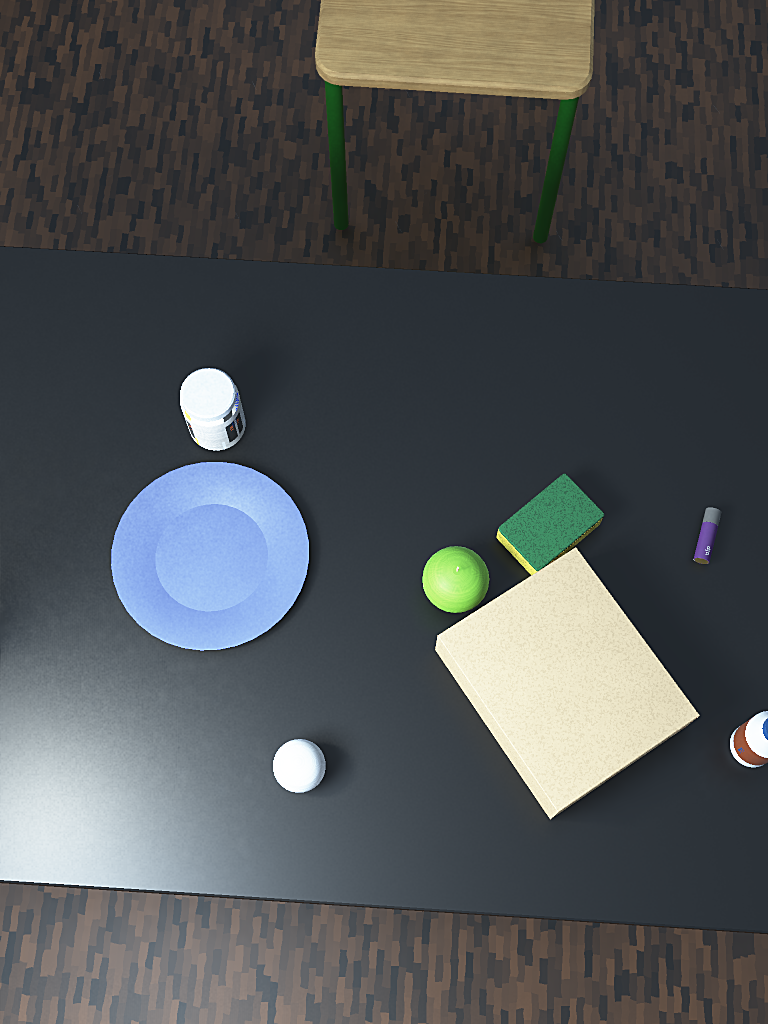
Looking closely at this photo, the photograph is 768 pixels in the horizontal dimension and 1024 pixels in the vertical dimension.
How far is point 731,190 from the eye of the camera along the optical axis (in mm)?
2496

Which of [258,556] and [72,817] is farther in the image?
[258,556]

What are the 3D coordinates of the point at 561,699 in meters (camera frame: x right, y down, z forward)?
(0.190, 0.200, 1.383)

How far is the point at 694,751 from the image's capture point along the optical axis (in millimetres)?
1431

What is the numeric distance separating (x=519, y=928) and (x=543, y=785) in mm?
783

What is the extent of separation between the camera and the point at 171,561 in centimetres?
150.0

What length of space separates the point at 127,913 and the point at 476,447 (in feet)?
3.314

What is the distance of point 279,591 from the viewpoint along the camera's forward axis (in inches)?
58.26

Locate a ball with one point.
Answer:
(299,765)

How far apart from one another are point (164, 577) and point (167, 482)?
11.4 centimetres

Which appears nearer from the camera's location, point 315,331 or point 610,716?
point 610,716

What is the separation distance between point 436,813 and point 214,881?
249mm

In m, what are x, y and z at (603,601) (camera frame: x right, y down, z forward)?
(0.241, 0.098, 1.419)

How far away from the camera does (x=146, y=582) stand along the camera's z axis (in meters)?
1.487

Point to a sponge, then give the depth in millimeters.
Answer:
(550,524), 1485 millimeters

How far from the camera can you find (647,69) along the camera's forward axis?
2.590m

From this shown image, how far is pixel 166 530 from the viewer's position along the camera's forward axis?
151.3 cm

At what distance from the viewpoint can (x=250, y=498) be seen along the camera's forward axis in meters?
1.520

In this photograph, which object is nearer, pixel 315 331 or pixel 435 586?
pixel 435 586
